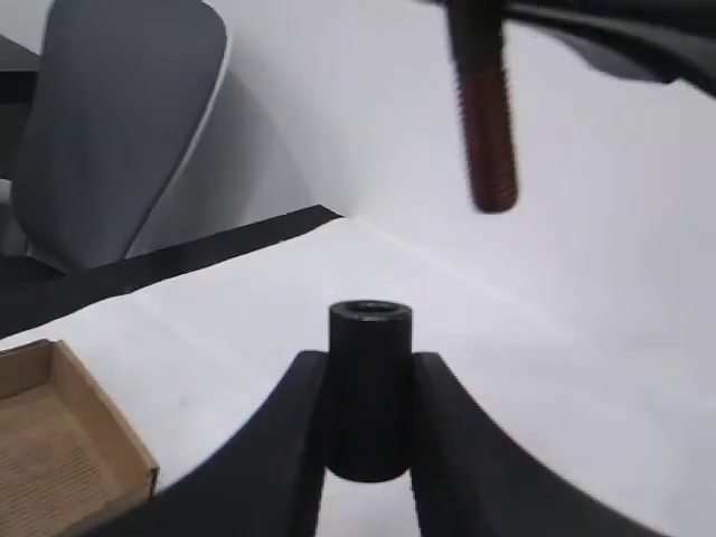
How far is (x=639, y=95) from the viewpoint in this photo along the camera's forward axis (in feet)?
1.94

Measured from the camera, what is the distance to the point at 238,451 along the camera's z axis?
0.08m

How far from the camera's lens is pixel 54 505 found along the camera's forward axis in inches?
13.93

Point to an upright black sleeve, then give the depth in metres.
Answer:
(370, 336), 0.105 metres

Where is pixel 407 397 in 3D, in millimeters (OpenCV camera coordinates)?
(10, 30, 108)

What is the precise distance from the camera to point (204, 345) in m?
0.53

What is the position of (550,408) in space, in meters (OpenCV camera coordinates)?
(0.192, 0.165, 0.556)

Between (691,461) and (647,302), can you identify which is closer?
(691,461)

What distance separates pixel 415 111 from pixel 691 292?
1.293 feet

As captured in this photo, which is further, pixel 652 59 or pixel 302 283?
pixel 302 283

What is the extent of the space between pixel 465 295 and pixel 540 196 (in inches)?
6.24

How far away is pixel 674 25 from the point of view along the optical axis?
0.08 metres

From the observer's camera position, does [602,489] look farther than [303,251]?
No

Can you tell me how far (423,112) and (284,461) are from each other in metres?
0.70

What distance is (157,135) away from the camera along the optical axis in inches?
30.84

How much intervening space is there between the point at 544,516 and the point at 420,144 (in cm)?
71.7

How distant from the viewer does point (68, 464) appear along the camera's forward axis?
38.0 cm

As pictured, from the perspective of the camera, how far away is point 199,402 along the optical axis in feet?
1.51
